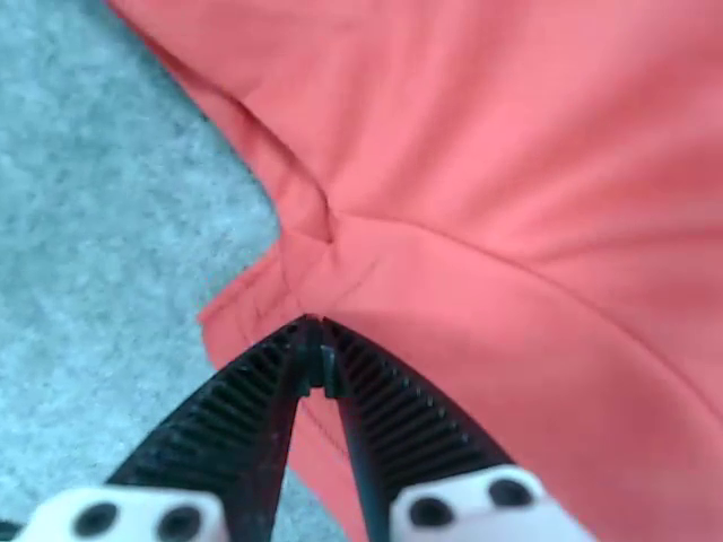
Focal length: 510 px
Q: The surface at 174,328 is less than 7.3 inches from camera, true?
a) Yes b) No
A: a
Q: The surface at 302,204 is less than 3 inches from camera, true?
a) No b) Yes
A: a
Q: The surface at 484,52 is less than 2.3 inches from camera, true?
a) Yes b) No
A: b
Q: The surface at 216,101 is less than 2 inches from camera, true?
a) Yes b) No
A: b
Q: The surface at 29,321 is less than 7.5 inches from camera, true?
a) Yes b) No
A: a
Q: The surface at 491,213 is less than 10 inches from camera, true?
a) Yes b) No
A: a
